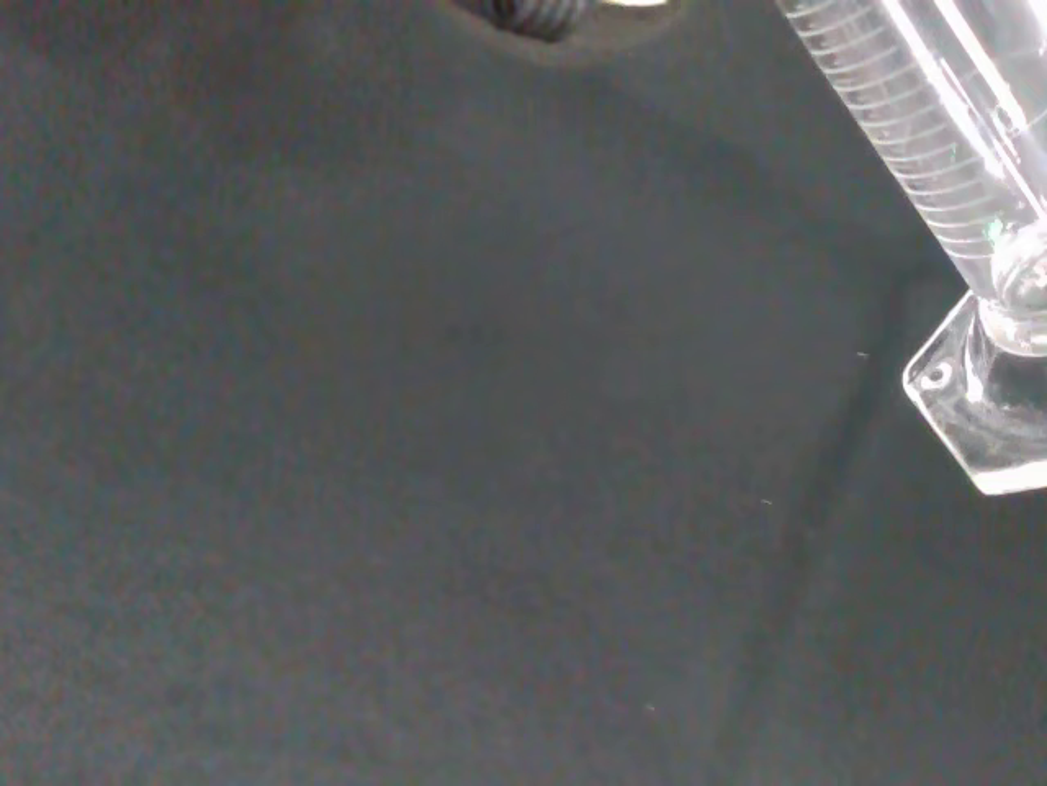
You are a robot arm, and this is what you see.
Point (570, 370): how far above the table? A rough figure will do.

It's 0 in up.

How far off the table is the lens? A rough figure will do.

The camera is at 10 in.

